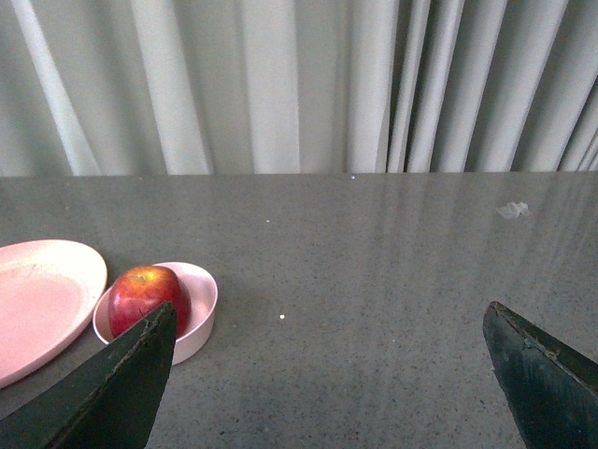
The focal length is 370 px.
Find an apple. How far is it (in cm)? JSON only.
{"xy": [145, 296], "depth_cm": 34.2}
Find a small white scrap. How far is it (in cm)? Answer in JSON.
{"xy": [513, 210], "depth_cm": 60.6}
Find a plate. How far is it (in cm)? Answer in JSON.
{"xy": [42, 303], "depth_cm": 43.1}
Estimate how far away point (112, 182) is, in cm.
71.8
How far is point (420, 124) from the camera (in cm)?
65.8
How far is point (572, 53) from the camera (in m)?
0.596
